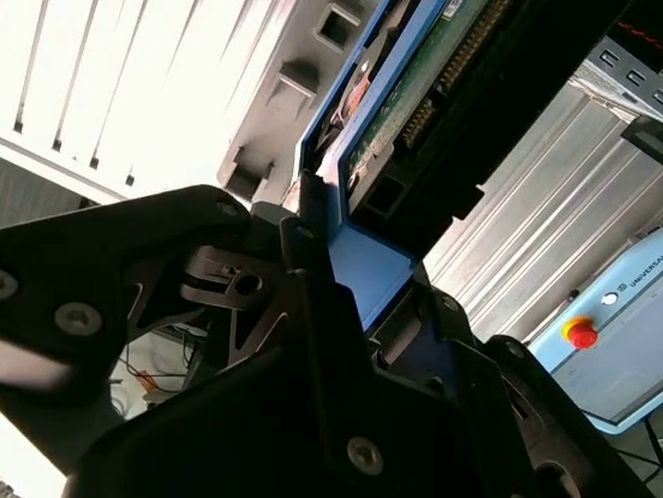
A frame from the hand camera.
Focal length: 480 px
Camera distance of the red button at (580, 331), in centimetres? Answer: 53.4 centimetres.
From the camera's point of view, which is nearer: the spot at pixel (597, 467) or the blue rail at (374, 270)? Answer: The spot at pixel (597, 467).
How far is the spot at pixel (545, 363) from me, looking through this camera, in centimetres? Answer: 57.8 centimetres.
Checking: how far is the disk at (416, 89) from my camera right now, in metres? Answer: 0.125 metres.
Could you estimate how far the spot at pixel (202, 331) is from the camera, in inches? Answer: 52.5 inches.
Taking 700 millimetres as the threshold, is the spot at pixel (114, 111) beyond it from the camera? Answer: No.
